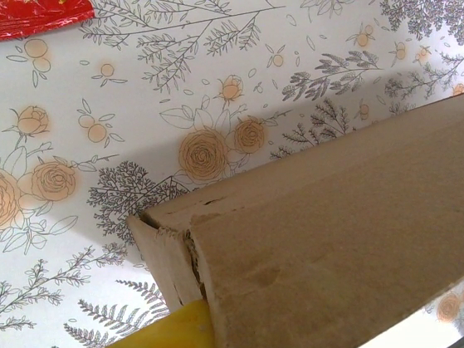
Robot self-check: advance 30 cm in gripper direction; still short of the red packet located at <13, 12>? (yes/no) no
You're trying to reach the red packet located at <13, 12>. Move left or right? Left, no doubt.
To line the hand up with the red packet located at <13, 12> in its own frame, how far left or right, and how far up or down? It's 11.8 cm left and 8.8 cm up.
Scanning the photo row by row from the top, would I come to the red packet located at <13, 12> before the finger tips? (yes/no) Yes.
